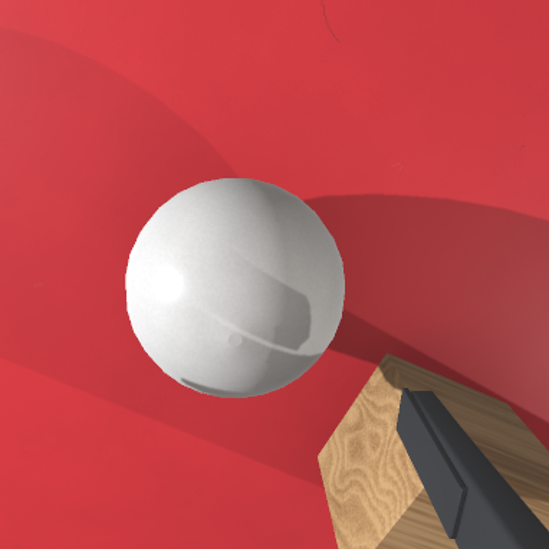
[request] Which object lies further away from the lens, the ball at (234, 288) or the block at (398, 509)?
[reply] the block
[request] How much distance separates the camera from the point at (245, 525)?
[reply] 23 cm
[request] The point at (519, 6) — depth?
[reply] 16 cm
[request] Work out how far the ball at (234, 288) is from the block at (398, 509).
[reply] 9 cm
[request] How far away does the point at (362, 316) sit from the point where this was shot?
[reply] 19 cm
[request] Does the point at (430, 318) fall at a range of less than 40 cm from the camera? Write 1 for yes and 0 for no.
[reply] 1
